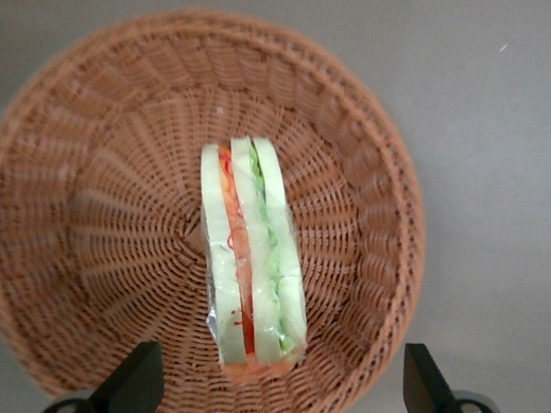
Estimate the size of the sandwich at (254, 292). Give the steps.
Real span ≈ 14.3 cm
Opposite edges: (242, 138), (261, 377)
Span in the image = sqrt((261 - 242)^2 + (377 - 138)^2) = 240 px
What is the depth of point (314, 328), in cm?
30.8
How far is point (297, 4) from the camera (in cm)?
29.8
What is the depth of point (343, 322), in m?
0.302
